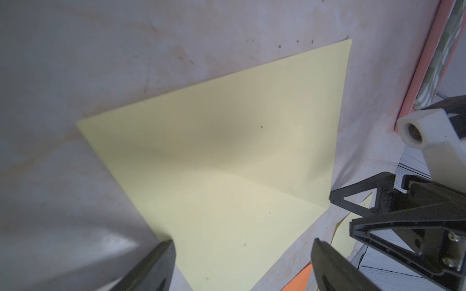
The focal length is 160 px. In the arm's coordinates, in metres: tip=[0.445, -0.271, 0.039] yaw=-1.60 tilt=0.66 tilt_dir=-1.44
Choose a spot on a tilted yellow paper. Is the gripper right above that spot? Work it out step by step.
Tilted yellow paper: pixel (227, 163)
Spot straight below the gripper: (218, 221)
Error right in the picture: about 0.008 m
Error up in the picture: about 0.038 m
Picture right, in the arm's axes = (cos(yaw), sin(yaw)) = (cos(-1.60), sin(-1.60)) = (-0.029, -1.000)
Picture up, in the arm's axes = (-sin(yaw), cos(yaw)) = (1.000, -0.029)
Move = error right * picture right + error up * picture up = 0.008 * (-0.029, -1.000) + 0.038 * (1.000, -0.029) = (0.038, -0.009) m
New position = tip + move = (0.445, -0.271) + (0.038, -0.009) = (0.483, -0.280) m
Distance to move = sqrt(0.038^2 + (-0.009)^2) = 0.039 m
Lined up (within 0.02 m)? 0.039 >= 0.02, so no
